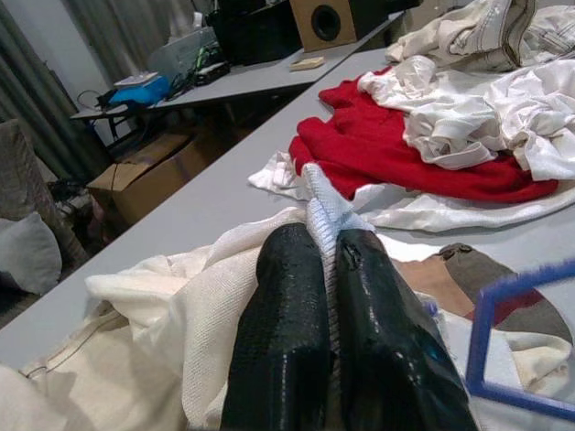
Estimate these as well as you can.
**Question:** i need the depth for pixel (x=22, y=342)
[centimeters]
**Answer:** 48cm

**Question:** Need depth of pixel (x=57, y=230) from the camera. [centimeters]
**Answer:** 114cm

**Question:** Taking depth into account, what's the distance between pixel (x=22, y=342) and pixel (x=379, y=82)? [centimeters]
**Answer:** 71cm

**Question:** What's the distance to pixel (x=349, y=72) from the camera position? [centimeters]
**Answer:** 95cm

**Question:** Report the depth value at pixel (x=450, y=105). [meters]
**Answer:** 0.42m

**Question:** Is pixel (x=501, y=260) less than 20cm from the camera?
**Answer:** no

